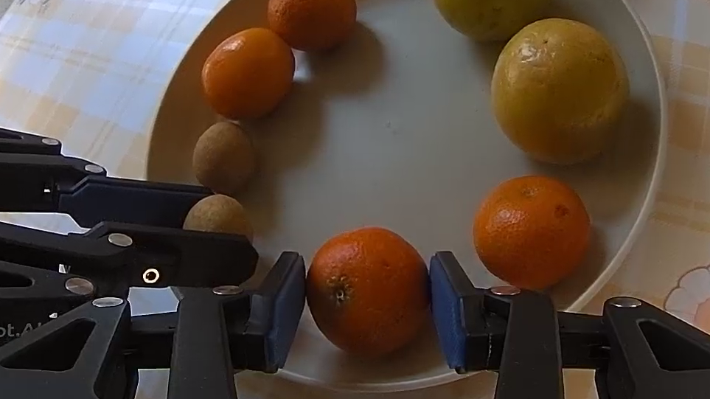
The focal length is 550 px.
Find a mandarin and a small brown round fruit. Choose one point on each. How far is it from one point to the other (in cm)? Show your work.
Mandarin: at (369, 287), depth ≈ 13.5 cm
Small brown round fruit: at (216, 213), depth ≈ 18.1 cm
Offset across the image ≈ 5.3 cm
Depth offset = 18.1 - 13.5 = 4.6 cm
Straight-line distance = √(offset across the image² + depth offset²) = √(5.3² + 4.6²) = 7.0 cm
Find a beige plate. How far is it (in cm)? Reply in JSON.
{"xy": [628, 35], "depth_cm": 18.0}
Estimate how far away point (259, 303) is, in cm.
10.4
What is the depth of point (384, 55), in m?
0.232
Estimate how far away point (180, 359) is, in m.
0.071
